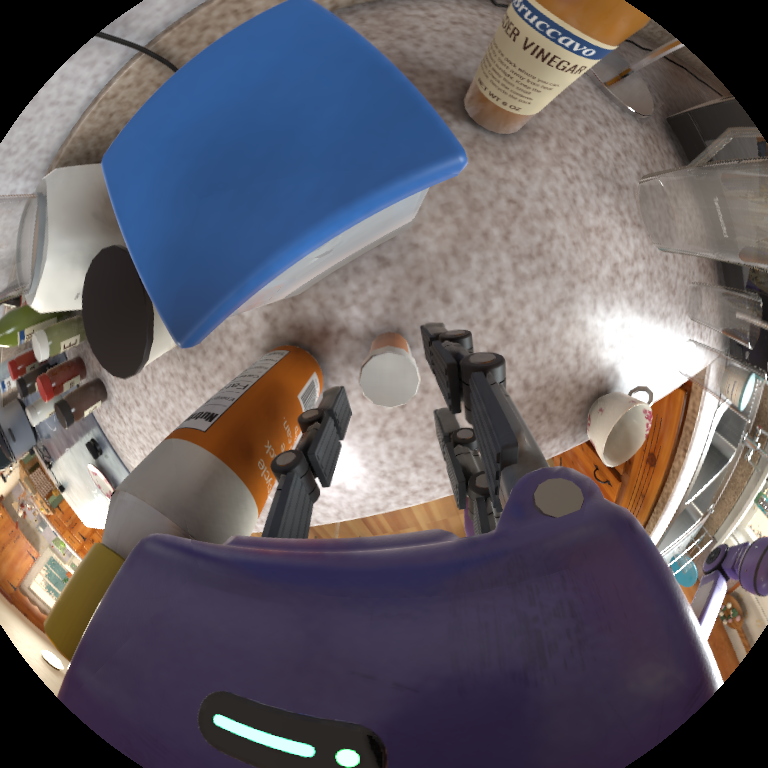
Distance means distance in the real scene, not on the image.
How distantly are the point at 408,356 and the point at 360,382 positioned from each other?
0.037 metres

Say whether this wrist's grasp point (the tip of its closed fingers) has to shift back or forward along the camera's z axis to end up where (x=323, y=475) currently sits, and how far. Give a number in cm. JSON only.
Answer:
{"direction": "back", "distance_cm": 3.8}

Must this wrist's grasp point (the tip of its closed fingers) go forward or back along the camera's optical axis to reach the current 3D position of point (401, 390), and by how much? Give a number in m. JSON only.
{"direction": "forward", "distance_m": 0.039}

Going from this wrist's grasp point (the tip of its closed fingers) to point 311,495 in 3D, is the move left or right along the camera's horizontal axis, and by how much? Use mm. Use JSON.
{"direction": "left", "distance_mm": 32}

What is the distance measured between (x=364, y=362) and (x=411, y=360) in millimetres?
31

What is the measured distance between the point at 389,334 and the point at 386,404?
0.070 meters

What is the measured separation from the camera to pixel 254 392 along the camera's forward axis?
155 millimetres

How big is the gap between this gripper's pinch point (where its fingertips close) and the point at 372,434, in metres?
0.145

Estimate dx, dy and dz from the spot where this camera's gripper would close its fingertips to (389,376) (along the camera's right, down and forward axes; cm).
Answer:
(0.1, -1.8, 3.5)

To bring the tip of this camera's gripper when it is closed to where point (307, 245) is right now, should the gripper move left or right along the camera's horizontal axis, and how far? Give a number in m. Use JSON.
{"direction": "left", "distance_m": 0.028}

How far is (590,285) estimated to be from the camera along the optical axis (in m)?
0.212

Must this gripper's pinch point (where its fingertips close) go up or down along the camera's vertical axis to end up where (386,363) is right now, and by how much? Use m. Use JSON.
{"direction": "up", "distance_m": 0.027}

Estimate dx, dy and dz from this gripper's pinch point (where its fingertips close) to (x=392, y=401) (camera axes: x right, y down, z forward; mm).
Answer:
(4, -1, 42)

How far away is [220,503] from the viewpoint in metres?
0.090

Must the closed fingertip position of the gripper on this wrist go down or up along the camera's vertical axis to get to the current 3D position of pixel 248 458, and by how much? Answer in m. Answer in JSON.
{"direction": "down", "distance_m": 0.023}

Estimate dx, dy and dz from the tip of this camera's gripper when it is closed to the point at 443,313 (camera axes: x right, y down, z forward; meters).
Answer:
(0.051, -0.076, 0.087)

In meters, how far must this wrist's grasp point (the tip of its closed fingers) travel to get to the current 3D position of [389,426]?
0.138

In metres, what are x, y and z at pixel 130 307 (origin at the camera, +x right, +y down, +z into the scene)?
(-0.187, -0.056, 0.134)

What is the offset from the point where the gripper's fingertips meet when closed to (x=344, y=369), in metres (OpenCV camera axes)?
(-0.040, -0.027, 0.111)

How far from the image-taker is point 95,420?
0.991 ft
